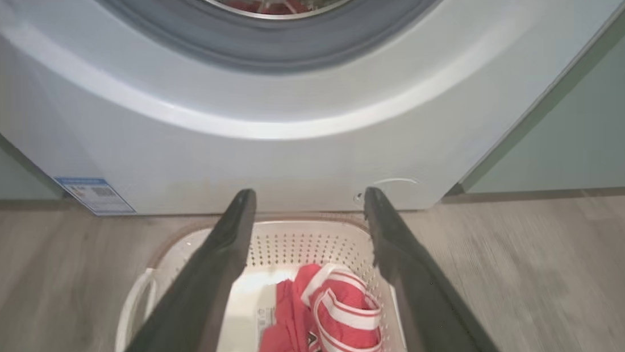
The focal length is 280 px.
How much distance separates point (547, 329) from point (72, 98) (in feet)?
2.46

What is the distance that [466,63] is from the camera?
26.7 cm

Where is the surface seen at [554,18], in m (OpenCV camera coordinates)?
(0.205, -0.134, 0.219)

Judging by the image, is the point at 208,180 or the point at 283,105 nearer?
the point at 283,105

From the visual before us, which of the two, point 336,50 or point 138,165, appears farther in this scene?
point 138,165

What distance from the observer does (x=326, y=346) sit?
341 millimetres

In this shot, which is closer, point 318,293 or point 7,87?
point 7,87

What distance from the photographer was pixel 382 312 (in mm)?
363

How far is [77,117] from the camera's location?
0.29 meters

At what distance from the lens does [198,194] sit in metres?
0.44

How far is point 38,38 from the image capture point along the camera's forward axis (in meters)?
0.23

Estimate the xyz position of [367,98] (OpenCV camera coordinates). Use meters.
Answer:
(0.062, -0.088, 0.314)

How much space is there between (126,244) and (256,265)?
0.774ft

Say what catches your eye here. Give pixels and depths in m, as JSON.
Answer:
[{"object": "blue-and-white sticker", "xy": [95, 194], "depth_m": 0.427}, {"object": "clothes", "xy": [324, 330], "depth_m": 0.352}]

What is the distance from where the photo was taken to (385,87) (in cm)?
30.2

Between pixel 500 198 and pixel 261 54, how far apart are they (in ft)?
2.00

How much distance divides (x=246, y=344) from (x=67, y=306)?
0.968 ft

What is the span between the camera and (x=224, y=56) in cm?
26.3
